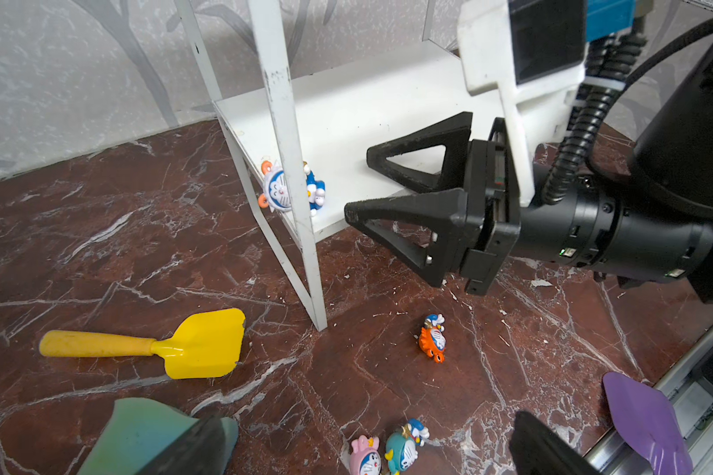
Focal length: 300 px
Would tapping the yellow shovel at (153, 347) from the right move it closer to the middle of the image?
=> no
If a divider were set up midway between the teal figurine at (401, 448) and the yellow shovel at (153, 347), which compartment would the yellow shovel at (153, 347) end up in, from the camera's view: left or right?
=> left
